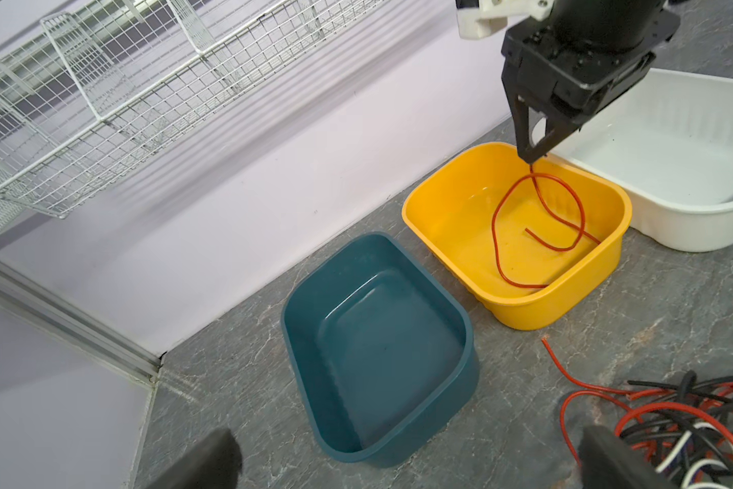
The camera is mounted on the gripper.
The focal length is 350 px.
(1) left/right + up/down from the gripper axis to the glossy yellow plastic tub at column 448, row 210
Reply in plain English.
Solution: Go 0.072 meters right and 0.082 meters down.
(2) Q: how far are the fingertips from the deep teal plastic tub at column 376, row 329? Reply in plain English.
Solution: Something like 0.333 meters.
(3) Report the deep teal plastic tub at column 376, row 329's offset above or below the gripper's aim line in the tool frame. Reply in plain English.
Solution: It's 0.180 meters down in the gripper's frame.
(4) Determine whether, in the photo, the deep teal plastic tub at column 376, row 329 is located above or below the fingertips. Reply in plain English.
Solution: In the photo, the deep teal plastic tub at column 376, row 329 is above the fingertips.
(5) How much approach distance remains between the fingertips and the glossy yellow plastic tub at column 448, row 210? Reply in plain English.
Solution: Close to 0.405 meters.
